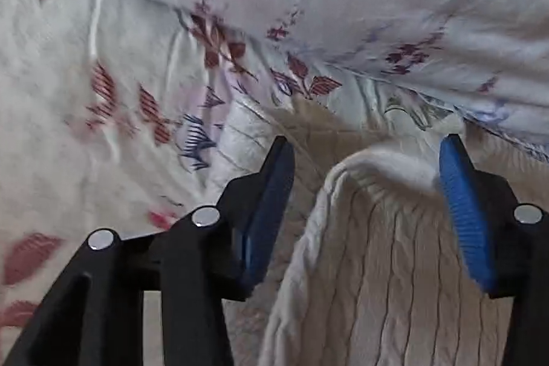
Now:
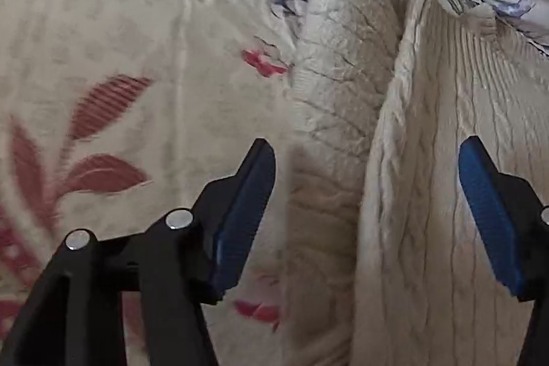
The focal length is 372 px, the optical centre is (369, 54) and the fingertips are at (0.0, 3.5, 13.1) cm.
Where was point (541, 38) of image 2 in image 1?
[528, 138]
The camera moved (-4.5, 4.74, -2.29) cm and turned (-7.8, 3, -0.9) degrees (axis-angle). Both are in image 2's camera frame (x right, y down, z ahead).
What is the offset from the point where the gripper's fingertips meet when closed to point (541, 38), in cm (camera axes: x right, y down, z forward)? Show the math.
In image 1: (528, 138)
Lens distortion: too large to triangulate
Depth by eye ≈ 31.5 cm
Right of the camera ≈ 15.8 cm
Down from the camera ≈ -1.5 cm
From the fingertips = (right, down, depth) - fingertips = (15.8, -1.5, 31.5) - (0.0, 3.5, 13.1) = (15.8, -5.0, 18.4) cm
Would closing now pinch that exact spot? no
